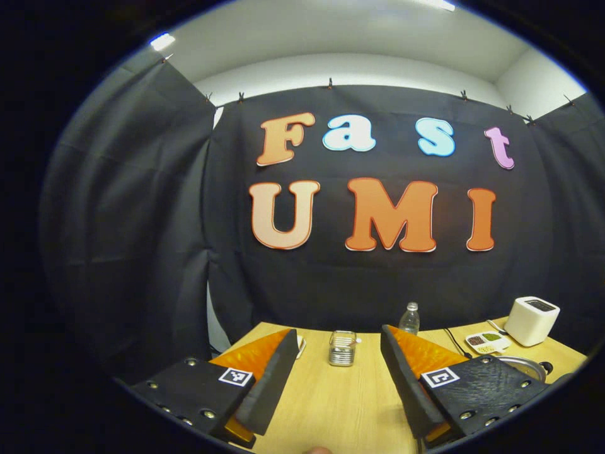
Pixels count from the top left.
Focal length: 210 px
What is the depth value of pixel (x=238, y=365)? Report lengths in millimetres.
84 millimetres.
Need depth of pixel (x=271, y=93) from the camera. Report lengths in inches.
Depth: 34.2 inches.
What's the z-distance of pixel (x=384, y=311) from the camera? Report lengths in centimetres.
It's about 74.2 centimetres away.
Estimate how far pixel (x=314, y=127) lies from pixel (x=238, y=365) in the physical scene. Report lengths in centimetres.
Approximately 93.3 centimetres.
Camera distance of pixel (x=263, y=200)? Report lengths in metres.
Roughly 0.868 metres from the viewpoint.
